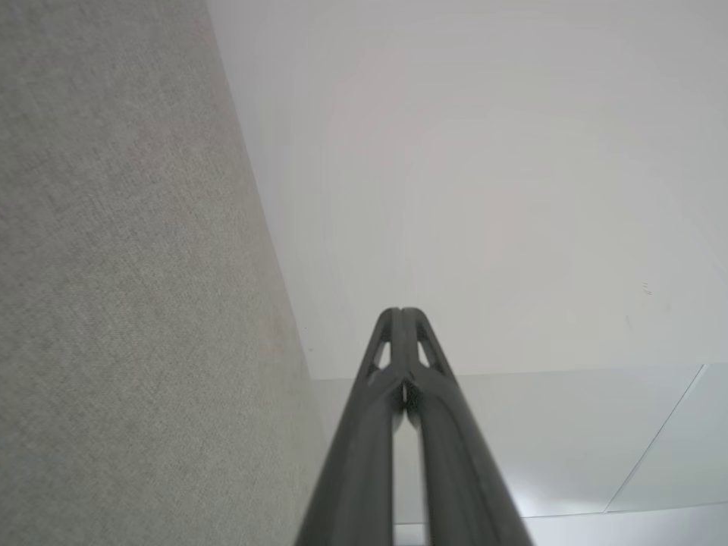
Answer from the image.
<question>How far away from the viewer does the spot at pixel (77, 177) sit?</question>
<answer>0.174 m</answer>
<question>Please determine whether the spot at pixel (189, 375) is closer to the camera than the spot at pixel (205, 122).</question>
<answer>yes</answer>
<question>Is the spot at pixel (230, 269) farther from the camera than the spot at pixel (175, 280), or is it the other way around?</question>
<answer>the spot at pixel (230, 269)</answer>
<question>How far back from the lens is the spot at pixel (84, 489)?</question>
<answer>0.176 m</answer>
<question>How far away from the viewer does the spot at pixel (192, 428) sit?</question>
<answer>0.256 m</answer>
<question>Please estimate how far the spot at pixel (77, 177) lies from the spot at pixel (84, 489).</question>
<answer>0.141 m</answer>
